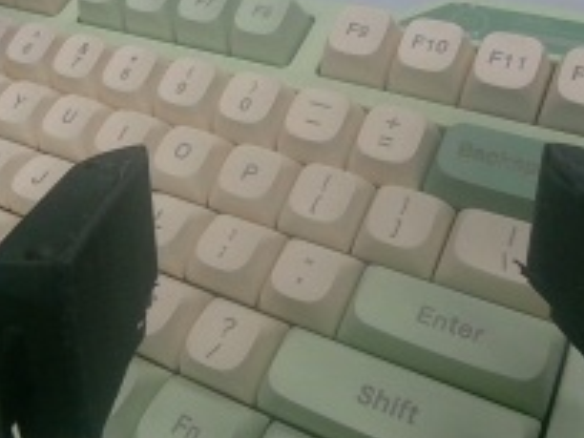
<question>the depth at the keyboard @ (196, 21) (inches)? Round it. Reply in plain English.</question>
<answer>In camera coordinates, the keyboard @ (196, 21) has a depth of 7 in.</answer>
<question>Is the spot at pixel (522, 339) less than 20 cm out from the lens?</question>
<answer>Yes</answer>
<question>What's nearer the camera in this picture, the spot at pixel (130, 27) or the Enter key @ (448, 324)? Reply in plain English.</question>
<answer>Comparing the spot at pixel (130, 27) and the Enter key @ (448, 324), the smaller distance from the camera belongs to the Enter key @ (448, 324).</answer>
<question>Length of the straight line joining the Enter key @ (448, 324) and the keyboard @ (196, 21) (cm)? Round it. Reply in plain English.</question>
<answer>As the crow flies, the Enter key @ (448, 324) to the keyboard @ (196, 21) is 11 cm.</answer>
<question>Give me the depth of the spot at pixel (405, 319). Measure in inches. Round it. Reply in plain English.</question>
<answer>The spot at pixel (405, 319) is at a depth of 5 in.</answer>
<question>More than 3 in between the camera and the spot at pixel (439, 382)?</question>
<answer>Yes</answer>
